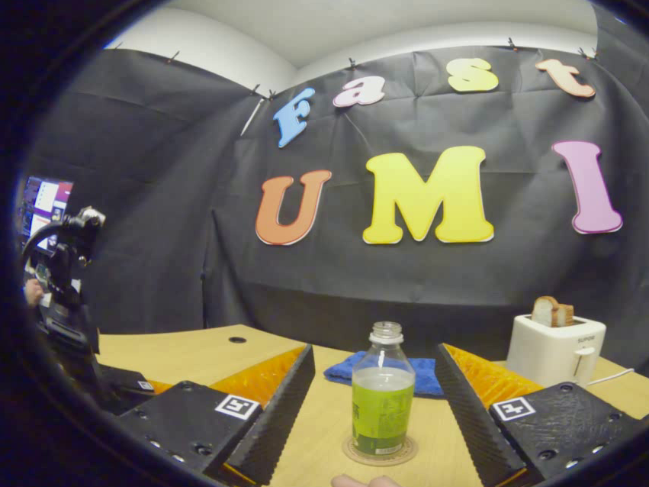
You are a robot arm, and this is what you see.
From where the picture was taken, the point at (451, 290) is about 52.2cm away.
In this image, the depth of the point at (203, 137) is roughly 112.2cm.
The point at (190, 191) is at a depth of 111.9cm.
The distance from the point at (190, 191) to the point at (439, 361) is 132.4cm.
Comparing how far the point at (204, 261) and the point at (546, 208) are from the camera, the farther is the point at (204, 261).
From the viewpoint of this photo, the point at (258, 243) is 96.6cm away.
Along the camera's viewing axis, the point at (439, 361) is 12.5cm out.
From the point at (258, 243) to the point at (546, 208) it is 98.2cm.
